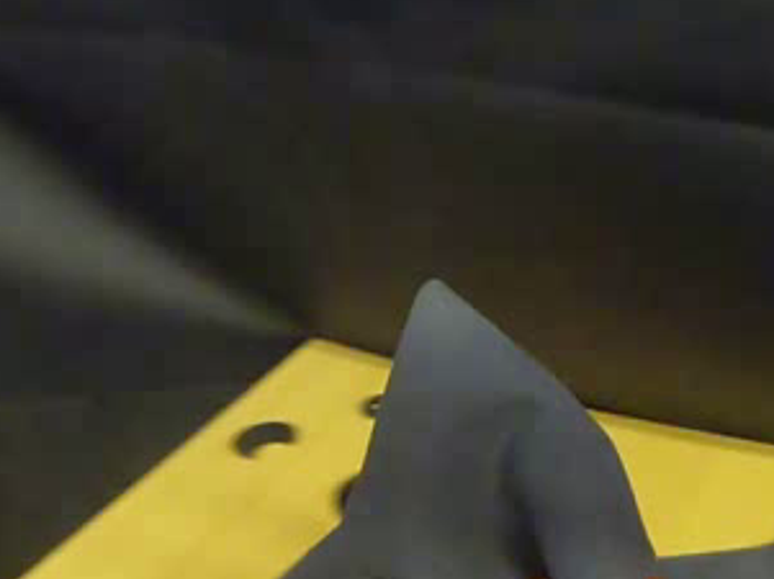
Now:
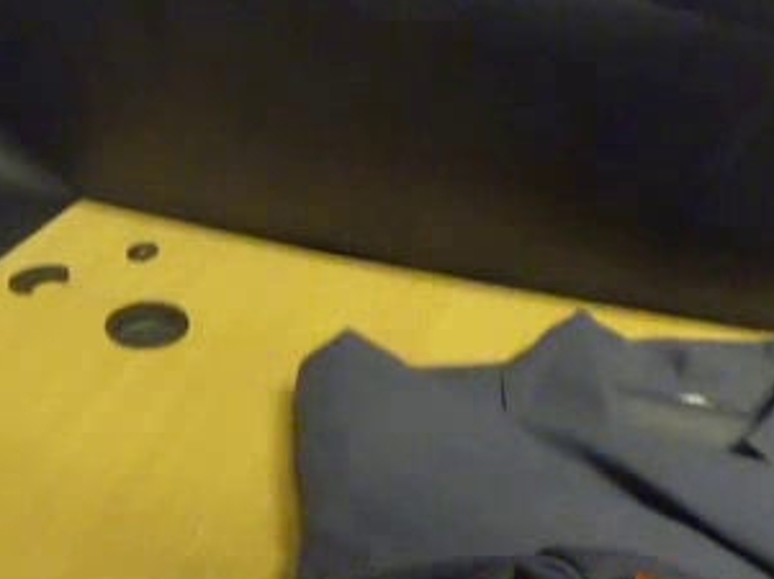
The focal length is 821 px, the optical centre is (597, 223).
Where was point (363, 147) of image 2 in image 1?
[624, 316]
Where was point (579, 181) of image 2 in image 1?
out of view
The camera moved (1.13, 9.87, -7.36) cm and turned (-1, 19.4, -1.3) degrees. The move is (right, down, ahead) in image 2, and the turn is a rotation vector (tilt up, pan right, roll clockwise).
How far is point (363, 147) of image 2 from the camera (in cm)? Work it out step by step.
Match in image 1: (624, 316)
Lens distortion: too large to triangulate
Depth: about 48.5 cm
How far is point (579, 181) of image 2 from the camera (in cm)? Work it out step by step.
Match in image 1: out of view, so can't triangulate
Depth: about 49.2 cm
